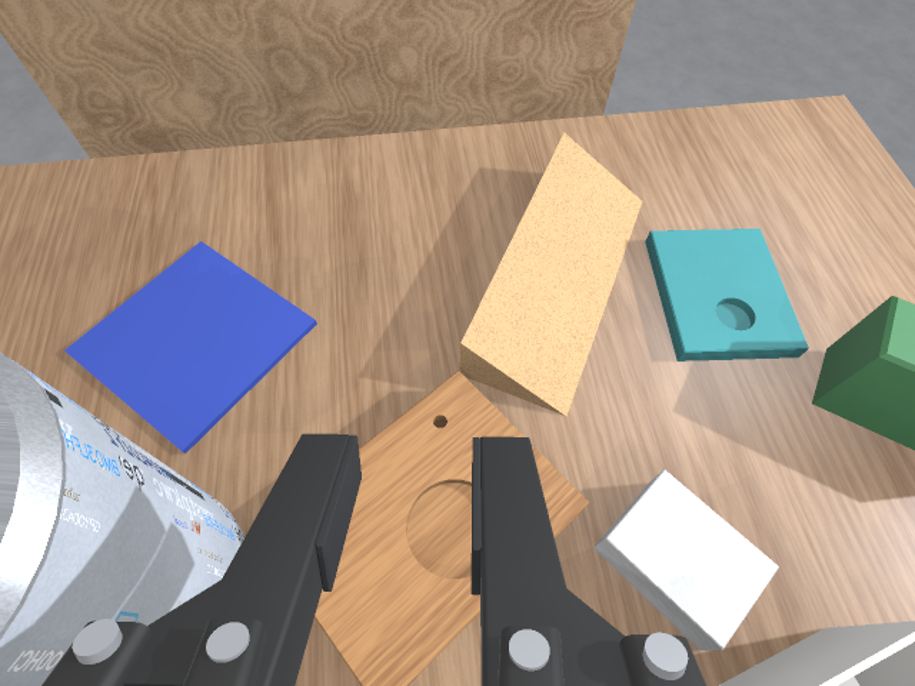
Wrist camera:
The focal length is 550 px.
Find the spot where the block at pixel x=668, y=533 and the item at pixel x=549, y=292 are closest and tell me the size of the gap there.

Around 37 mm

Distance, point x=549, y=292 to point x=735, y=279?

Around 82 mm

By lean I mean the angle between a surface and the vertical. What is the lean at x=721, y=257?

Around 90°

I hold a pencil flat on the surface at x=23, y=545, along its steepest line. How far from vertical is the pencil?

Around 45°

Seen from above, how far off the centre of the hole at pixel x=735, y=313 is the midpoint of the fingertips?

Around 152 mm

